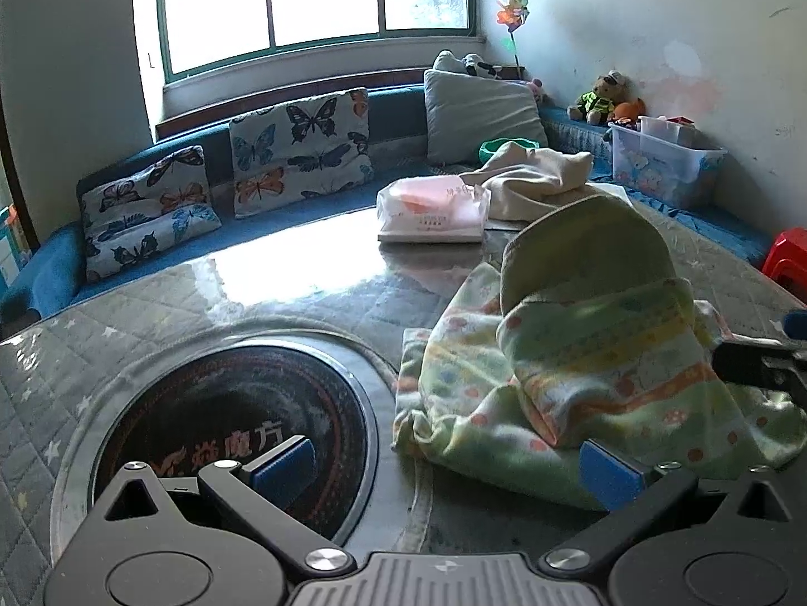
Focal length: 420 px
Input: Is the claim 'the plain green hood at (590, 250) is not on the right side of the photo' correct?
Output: no
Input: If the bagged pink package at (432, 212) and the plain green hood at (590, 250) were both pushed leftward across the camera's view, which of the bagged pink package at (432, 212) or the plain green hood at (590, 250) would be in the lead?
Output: the bagged pink package
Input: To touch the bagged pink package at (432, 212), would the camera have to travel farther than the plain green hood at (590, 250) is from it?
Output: yes
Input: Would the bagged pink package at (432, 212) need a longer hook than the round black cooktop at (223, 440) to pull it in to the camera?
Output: yes
